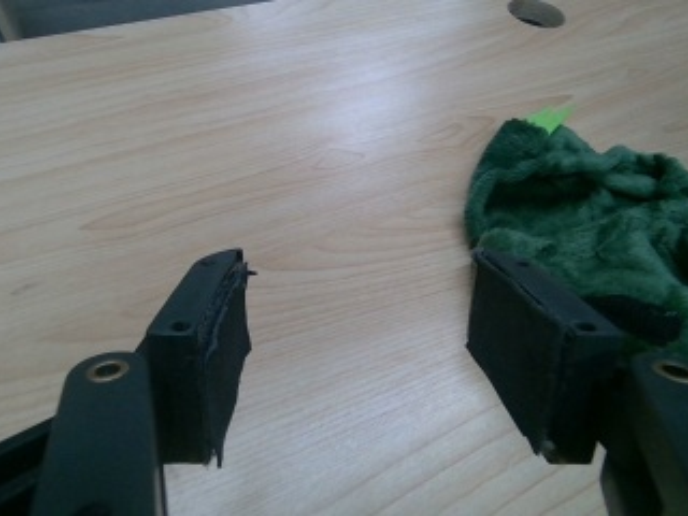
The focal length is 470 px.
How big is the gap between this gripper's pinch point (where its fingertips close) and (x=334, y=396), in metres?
0.088

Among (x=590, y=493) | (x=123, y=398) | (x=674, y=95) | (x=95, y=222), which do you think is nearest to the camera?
(x=123, y=398)

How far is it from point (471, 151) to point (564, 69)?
135 millimetres

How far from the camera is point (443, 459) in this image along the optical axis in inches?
7.07

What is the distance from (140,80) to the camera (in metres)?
0.291

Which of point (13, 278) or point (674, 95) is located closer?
point (13, 278)

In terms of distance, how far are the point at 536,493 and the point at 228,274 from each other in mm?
153

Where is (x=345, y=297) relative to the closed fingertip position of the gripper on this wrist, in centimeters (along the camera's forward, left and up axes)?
(10.2, 0.1, -1.1)

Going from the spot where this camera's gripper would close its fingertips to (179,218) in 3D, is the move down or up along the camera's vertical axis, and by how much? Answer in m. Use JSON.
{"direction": "up", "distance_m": 0.028}

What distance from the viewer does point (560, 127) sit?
0.262 meters

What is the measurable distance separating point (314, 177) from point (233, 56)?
0.127 metres

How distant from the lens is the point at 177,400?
7.1cm

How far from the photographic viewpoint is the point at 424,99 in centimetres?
31.5

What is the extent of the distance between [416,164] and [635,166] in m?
0.123

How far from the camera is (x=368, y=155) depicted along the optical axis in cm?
27.5

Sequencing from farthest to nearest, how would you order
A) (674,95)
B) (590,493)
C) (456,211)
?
(674,95)
(456,211)
(590,493)

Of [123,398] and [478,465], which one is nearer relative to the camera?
[123,398]

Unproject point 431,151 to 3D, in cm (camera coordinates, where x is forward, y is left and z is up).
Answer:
(28.5, -5.2, 6.4)

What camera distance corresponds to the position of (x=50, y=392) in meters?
0.172

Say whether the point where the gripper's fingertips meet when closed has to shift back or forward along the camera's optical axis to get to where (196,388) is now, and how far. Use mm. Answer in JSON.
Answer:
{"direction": "back", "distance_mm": 44}

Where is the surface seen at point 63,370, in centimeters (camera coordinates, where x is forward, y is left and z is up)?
(17.8, 11.2, -4.5)

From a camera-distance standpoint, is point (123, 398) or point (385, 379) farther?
point (385, 379)

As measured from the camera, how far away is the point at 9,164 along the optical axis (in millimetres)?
236

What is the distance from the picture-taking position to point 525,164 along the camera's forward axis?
0.795 feet

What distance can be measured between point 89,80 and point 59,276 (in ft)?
0.494

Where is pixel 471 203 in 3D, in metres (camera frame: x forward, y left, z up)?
(0.242, -0.064, 0.028)

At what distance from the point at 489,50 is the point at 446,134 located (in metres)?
0.115
